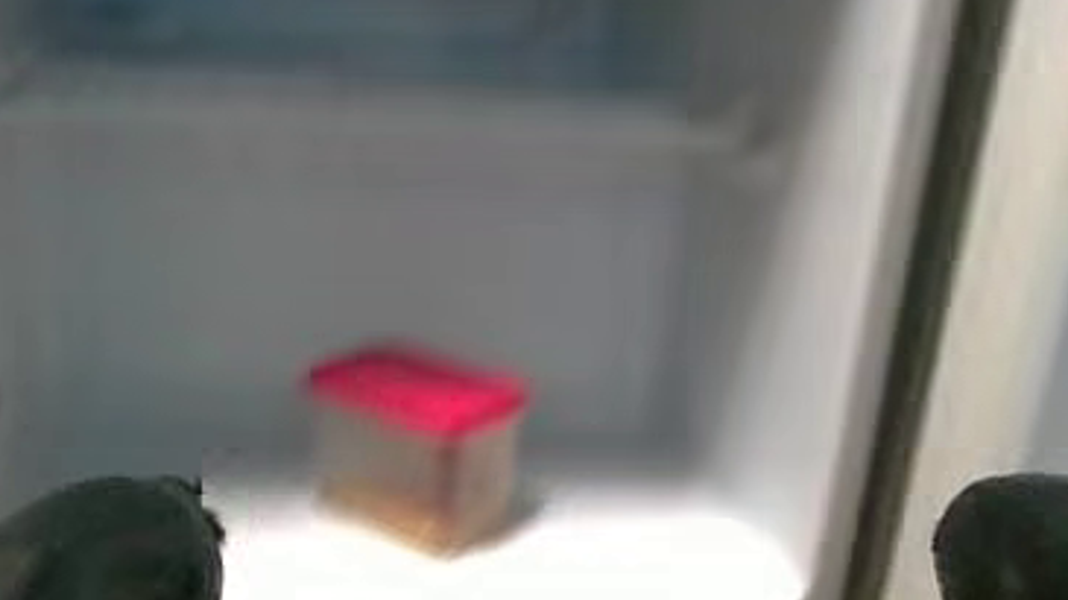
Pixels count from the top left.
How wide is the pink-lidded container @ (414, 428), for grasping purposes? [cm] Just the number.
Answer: 8.7
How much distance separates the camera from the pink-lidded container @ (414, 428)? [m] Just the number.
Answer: 0.494
